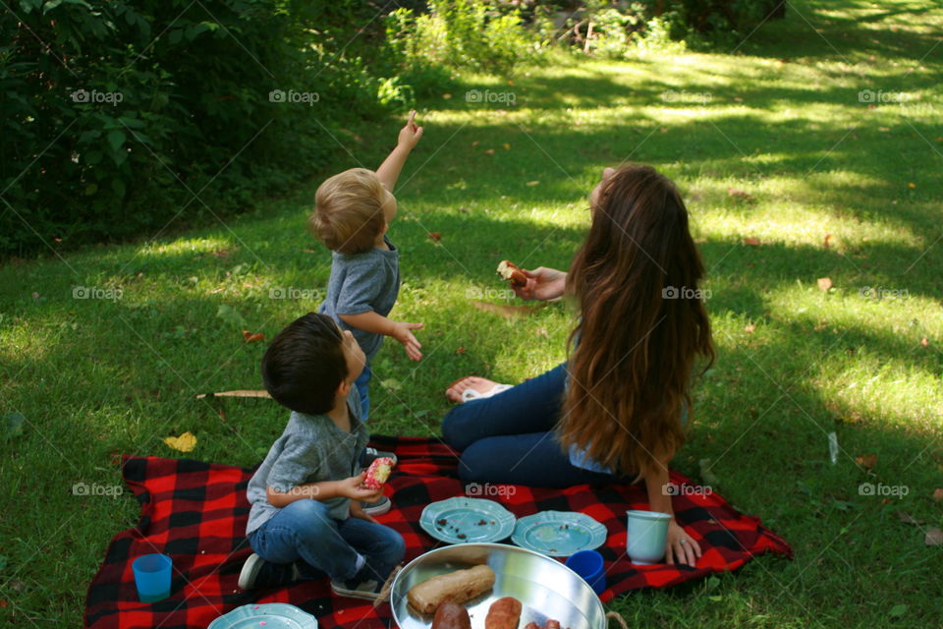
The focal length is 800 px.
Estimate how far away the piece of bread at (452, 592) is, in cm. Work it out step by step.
Edge pixels: (408, 603), (495, 576)
True span ≈ 28.6 cm
Apparent span = √((495 - 408)² + (603 - 576)²) = 91 px
Distance from the camera = focal length × true span / apparent span = 800 × 28.6 / 91 = 251.4 cm
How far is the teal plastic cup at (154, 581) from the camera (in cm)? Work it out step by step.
Edge pixels: (151, 553), (151, 602)
True span ≈ 15.6 cm
Apparent span = 602 - 553 = 49 px
Distance from the camera = focal length × true span / apparent span = 800 × 15.6 / 49 = 254.7 cm
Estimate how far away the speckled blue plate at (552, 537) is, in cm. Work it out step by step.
Edge pixels: (513, 532), (606, 538)
True span ≈ 35.5 cm
Apparent span = √((606 - 513)² + (538 - 532)²) = 93 px
Distance from the camera = focal length × true span / apparent span = 800 × 35.5 / 93 = 305.4 cm
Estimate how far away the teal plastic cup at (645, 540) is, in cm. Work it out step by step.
Edge pixels: (648, 510), (648, 565)
True span ≈ 19.1 cm
Apparent span = 565 - 510 = 55 px
Distance from the camera = focal length × true span / apparent span = 800 × 19.1 / 55 = 277.8 cm
